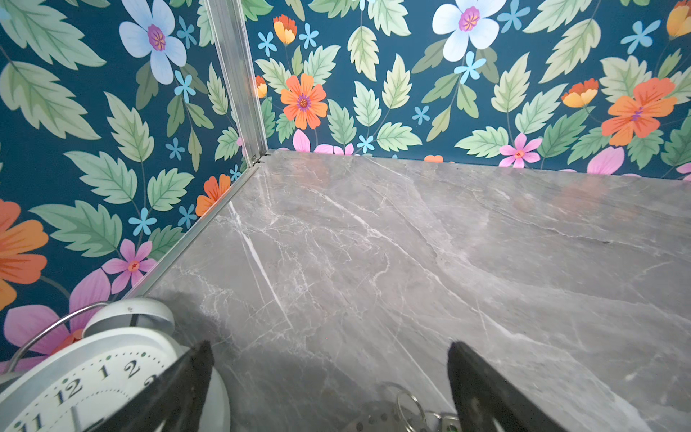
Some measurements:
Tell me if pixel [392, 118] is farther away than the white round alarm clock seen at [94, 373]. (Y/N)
Y
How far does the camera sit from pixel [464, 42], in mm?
341 mm
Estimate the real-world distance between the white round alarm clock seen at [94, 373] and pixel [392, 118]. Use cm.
44.2 cm
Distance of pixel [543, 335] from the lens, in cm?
18.7 cm
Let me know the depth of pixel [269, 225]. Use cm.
29.8 cm
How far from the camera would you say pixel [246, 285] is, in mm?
233 mm
